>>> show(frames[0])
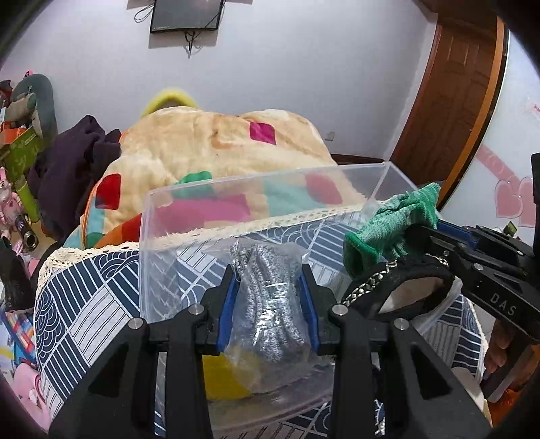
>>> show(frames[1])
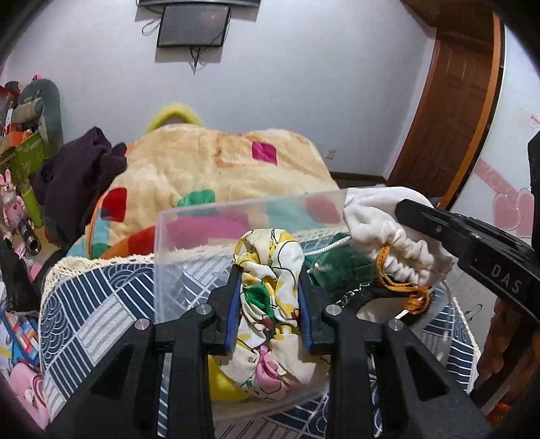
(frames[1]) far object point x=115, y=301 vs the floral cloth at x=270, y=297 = Point x=115, y=301.
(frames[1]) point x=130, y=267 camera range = 0.19m.
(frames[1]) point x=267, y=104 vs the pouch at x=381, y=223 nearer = The pouch at x=381, y=223.
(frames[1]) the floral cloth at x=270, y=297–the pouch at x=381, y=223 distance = 0.08m.
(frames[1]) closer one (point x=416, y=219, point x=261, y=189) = Point x=416, y=219.
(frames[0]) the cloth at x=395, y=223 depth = 0.12m.
